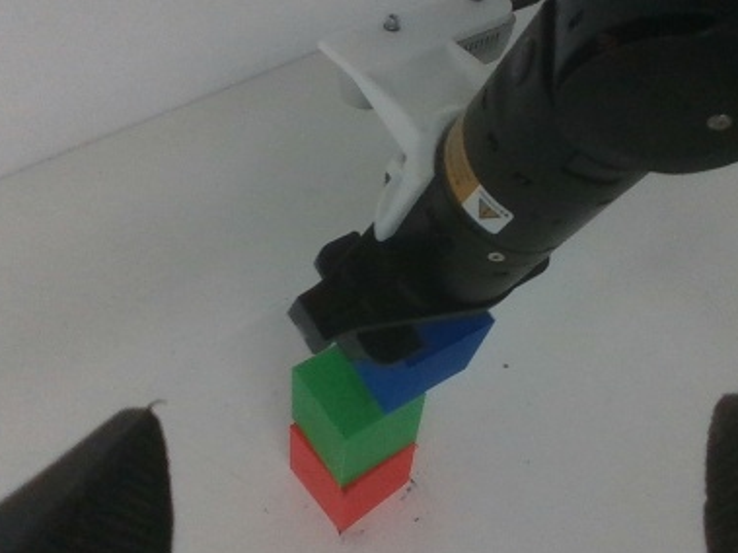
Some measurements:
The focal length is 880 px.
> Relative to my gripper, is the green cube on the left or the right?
Left
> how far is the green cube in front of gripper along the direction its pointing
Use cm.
About 26.2 centimeters
